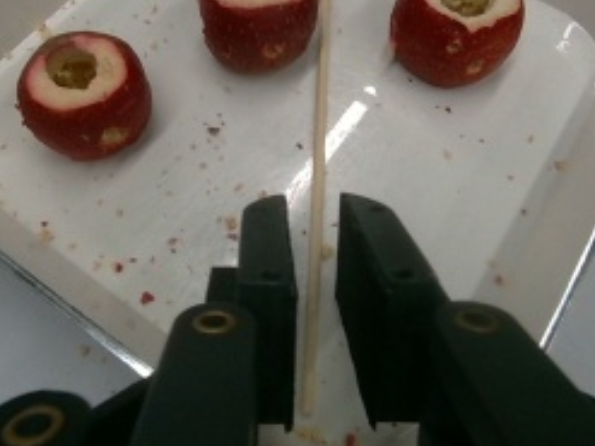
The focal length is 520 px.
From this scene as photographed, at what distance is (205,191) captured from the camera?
12.0 cm

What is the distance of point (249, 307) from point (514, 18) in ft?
0.32

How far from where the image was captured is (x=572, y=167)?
131 millimetres

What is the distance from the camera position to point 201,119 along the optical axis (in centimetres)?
12.7

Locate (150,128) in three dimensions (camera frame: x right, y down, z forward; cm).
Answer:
(-3.6, -2.3, 12.5)

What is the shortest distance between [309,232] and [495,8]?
0.222 ft

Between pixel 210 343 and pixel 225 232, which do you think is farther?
pixel 225 232

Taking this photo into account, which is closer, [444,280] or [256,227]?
[256,227]

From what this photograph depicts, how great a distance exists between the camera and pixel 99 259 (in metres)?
0.11

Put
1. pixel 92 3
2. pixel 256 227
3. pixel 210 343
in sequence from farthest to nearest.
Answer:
1. pixel 92 3
2. pixel 256 227
3. pixel 210 343

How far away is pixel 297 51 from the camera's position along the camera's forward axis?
127 millimetres

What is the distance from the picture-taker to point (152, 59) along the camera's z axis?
0.13m

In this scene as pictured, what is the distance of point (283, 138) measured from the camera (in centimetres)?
12.7

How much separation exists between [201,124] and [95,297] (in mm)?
49

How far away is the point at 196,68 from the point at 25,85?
0.04m

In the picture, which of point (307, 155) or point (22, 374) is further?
point (307, 155)

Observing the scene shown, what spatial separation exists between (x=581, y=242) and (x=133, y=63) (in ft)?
0.33

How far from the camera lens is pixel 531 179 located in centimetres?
12.9

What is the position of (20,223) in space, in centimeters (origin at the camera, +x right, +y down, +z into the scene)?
(-6.3, 0.0, 11.3)

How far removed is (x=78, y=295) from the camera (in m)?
0.10

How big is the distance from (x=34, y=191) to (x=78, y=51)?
34 millimetres

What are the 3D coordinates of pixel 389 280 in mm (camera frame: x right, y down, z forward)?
(12, 8, 73)

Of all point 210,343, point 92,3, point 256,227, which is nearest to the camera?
point 210,343
